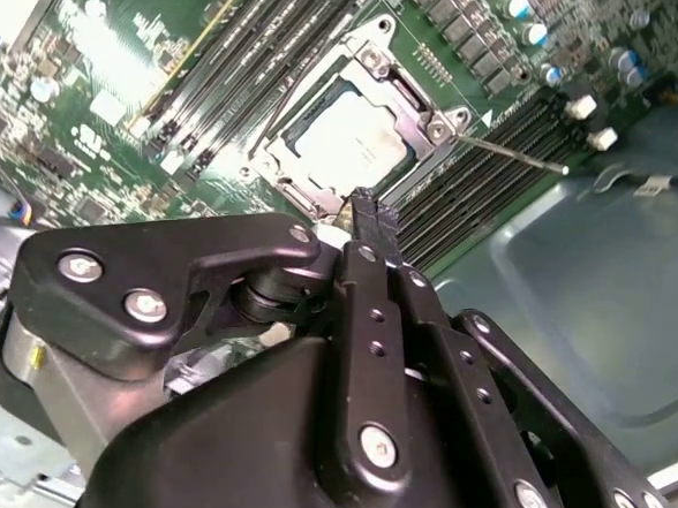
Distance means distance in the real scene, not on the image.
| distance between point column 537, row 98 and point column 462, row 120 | 0.035 metres |
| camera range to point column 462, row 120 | 0.222 metres |
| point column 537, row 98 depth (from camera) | 0.215 metres |
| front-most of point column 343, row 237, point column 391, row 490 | point column 391, row 490 |
